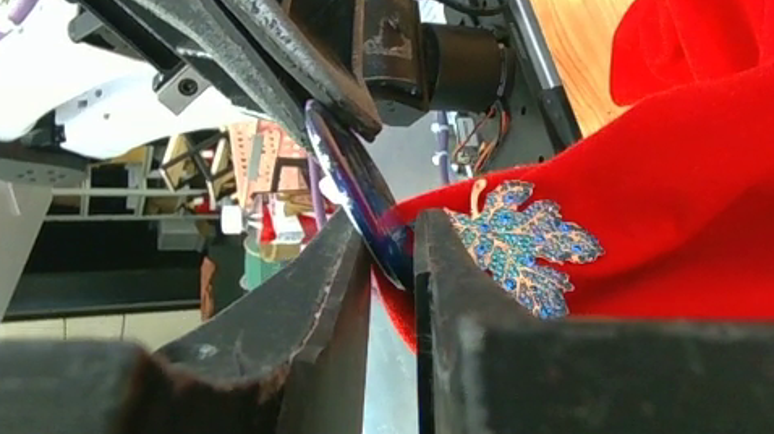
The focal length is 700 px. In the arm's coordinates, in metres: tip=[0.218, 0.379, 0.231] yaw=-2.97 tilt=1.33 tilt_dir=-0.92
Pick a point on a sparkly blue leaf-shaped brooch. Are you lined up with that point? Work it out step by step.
Sparkly blue leaf-shaped brooch: pixel (512, 235)
Spot straight below the gripper: (560, 217)
Gap right in the picture ≈ 0.006 m, after correcting for the viewing angle (in raw pixels, the point is left of the landing spot)
Gap up in the picture ≈ -0.004 m
Picture right, in the arm's axes = (cos(yaw), sin(yaw)) = (cos(-2.97), sin(-2.97)) = (-0.985, -0.171)
Picture up, in the arm's axes = (-sin(yaw), cos(yaw)) = (0.171, -0.985)
Move = gap right * picture right + gap up * picture up = 0.006 * (-0.985, -0.171) + (-0.004) * (0.171, -0.985) = (-0.007, 0.003) m
Goal = tip + move = (0.218, 0.379) + (-0.007, 0.003) = (0.211, 0.382) m
Distance to move = sqrt((-0.007)^2 + 0.003^2) = 0.008 m
Lined up (within 0.02 m)? 0.008 < 0.02, so yes
